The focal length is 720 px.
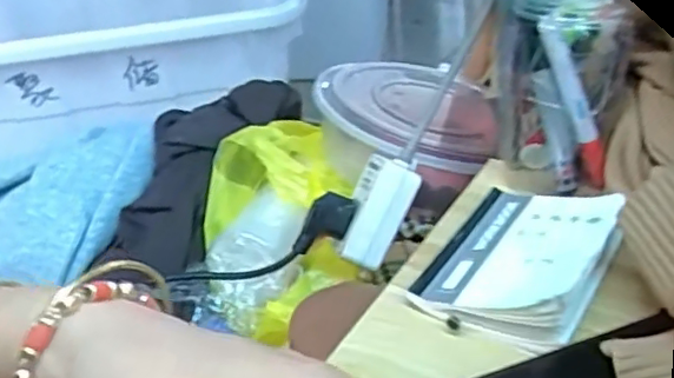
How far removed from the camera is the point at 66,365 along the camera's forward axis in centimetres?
20.1

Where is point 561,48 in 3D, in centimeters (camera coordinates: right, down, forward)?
(15.4, -9.6, 49.0)

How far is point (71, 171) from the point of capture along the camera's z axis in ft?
2.284

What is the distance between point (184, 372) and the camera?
0.635ft

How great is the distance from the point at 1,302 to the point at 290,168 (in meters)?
0.413

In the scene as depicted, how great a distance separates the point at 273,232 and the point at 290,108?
23.5cm

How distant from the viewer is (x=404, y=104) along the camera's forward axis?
2.402 ft

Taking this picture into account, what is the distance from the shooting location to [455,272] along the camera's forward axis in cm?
46.3

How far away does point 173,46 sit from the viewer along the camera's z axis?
3.606 ft

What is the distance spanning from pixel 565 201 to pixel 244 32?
69.6cm

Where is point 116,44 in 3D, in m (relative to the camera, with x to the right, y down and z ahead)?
(-0.336, -0.220, 1.087)

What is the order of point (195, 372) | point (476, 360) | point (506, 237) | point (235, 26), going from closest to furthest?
point (195, 372) < point (476, 360) < point (506, 237) < point (235, 26)

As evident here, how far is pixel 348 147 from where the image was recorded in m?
0.705

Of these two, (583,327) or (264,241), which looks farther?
(264,241)

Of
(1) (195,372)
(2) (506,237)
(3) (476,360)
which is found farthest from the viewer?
(2) (506,237)

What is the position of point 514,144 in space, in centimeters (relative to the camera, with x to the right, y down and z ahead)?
(14.3, -3.6, 57.7)

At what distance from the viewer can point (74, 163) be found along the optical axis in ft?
2.305

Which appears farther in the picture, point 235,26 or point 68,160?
point 235,26

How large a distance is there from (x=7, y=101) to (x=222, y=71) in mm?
348

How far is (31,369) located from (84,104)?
3.365 feet

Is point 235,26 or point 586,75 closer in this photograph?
point 586,75

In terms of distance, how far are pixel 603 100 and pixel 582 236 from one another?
117 millimetres

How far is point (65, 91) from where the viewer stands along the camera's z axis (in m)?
1.135
